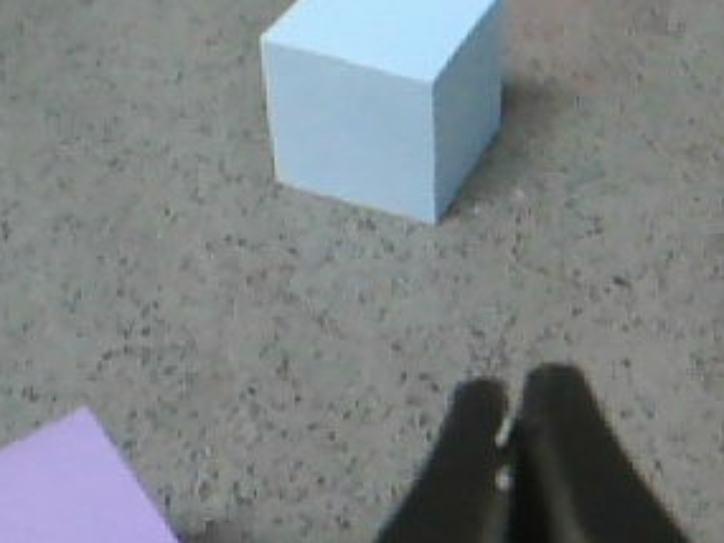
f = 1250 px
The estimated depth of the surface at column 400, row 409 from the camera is 36.2 centimeters.
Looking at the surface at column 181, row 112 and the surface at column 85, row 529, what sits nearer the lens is the surface at column 85, row 529.
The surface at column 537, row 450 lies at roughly 9.7 centimeters from the camera.
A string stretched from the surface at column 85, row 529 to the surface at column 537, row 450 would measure 19.1 centimeters.
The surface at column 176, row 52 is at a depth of 49.3 centimeters.
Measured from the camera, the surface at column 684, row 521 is 32.9 centimeters away.
